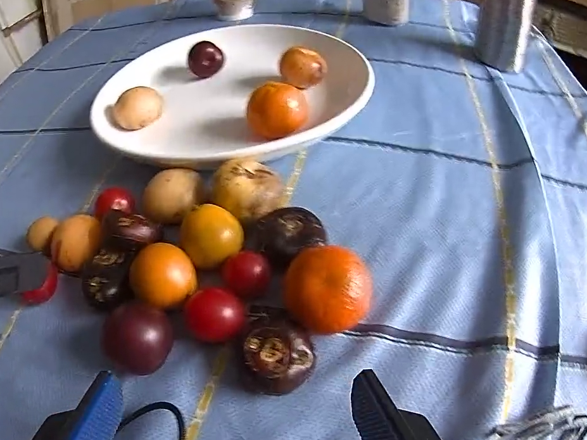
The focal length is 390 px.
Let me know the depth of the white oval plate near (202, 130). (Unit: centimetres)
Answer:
31 centimetres.
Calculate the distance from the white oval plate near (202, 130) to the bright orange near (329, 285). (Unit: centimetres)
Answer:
20 centimetres.
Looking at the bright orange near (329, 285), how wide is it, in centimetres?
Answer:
4 centimetres.
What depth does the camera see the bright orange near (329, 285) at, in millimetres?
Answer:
182 millimetres.
